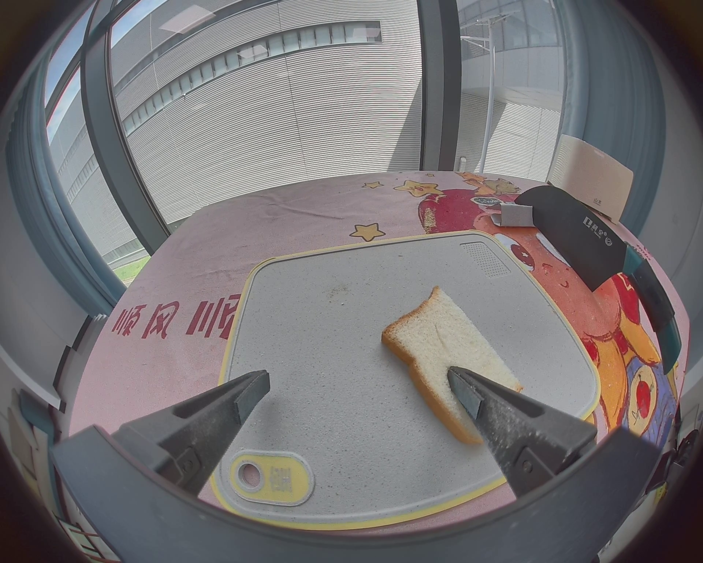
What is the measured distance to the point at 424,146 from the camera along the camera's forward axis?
63.2cm

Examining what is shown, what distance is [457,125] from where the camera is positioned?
1.624 ft

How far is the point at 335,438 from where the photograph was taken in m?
0.078

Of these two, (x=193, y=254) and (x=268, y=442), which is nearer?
(x=268, y=442)

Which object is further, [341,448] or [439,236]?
[439,236]

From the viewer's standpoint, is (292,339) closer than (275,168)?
Yes

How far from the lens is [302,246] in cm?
19.9

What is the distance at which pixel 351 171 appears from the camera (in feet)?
2.298

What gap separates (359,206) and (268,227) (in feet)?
0.421

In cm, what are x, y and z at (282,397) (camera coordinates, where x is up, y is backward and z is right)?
(-6.4, -9.3, -3.8)

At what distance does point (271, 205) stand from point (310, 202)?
0.075 metres

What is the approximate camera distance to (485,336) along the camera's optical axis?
0.106 metres

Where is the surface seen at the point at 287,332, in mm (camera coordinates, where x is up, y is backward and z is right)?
(-34, -123, -43)

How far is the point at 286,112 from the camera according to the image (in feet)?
1.695

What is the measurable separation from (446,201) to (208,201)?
98.6 cm

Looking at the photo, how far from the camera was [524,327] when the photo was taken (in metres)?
0.104

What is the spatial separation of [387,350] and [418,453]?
2.29 inches

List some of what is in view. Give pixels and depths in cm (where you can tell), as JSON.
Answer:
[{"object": "grey cutting board", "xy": [330, 344], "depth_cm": 11.5}, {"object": "blue handle", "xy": [651, 294]}]
